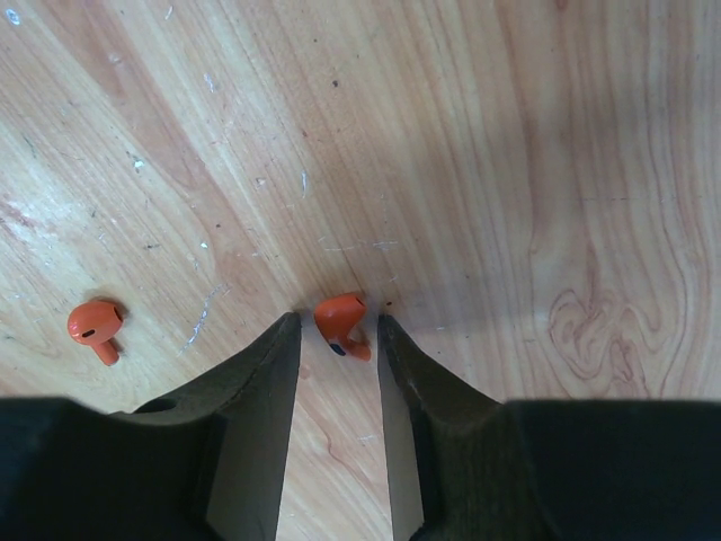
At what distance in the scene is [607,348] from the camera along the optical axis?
0.149 meters

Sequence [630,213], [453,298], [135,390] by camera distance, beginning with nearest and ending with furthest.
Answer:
[630,213]
[453,298]
[135,390]

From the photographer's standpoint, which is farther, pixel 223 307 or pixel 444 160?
pixel 223 307

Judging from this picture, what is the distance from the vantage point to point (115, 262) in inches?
5.60

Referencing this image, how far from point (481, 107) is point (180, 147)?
7.7 centimetres

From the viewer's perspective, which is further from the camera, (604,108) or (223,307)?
(223,307)

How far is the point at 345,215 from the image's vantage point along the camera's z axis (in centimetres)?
12.5

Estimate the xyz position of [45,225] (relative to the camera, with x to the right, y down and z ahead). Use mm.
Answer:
(-97, -13, 135)

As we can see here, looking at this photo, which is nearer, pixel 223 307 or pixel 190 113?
pixel 190 113

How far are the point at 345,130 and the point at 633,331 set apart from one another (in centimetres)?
11.5

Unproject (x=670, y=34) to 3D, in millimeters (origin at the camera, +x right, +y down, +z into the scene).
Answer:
(66, -49, 91)

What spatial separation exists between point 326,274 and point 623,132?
0.290ft

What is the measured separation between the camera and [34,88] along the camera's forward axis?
0.356 ft

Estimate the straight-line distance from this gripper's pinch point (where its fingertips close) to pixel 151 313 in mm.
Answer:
68

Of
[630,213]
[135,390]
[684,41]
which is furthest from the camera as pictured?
[135,390]

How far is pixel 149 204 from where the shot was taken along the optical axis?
0.418 ft

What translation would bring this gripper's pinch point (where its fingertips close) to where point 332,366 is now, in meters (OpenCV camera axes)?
(-0.003, 0.018, 0.017)

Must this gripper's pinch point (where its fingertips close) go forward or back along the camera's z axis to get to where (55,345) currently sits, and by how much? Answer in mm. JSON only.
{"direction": "forward", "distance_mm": 23}

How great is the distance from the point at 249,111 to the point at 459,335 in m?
0.097

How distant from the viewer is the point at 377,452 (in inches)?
7.99

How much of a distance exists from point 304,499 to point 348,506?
0.081 feet

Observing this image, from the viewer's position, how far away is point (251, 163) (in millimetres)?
117

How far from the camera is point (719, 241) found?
4.74 inches

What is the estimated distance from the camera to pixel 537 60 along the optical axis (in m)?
0.096

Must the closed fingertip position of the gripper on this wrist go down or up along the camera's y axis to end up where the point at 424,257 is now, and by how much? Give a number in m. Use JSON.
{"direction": "up", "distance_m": 0.023}

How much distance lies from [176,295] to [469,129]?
108 millimetres

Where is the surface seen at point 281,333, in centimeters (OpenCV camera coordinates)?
(-2.1, 1.8, 12.4)
